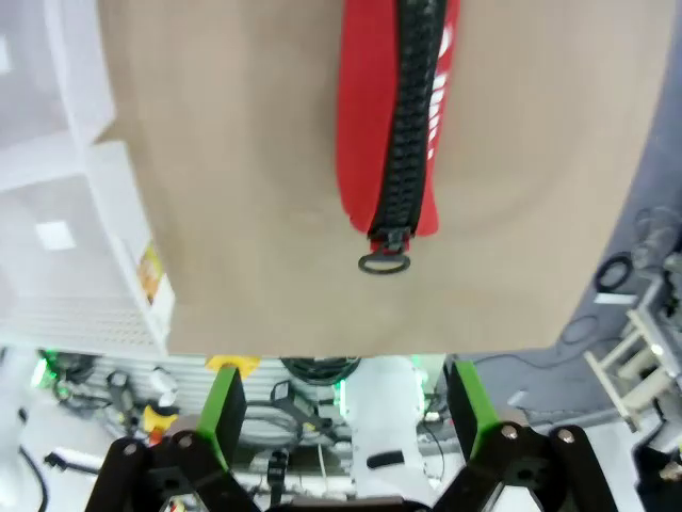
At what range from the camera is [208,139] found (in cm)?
29.4

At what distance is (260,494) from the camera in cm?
87.2

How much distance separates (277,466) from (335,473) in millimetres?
153

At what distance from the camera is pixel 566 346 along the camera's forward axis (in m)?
1.984

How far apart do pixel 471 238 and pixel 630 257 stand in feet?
5.818

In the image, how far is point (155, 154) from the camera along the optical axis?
29.8 cm

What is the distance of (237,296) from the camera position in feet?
1.333

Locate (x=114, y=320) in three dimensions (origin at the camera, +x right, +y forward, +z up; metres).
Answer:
(-0.258, 0.383, -0.066)

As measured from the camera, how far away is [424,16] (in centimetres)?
15.4

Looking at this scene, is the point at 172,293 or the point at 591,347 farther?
the point at 591,347

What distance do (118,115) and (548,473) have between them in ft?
1.174

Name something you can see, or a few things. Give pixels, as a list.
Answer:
- pull ring (384, 262)

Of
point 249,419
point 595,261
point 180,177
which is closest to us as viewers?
point 180,177

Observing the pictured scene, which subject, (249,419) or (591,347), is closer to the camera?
(249,419)

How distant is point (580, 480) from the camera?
0.225 feet

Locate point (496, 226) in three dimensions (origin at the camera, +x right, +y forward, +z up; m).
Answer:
(0.151, 0.357, 0.034)

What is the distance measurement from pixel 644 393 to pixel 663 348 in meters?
0.293

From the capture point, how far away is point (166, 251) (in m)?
0.366
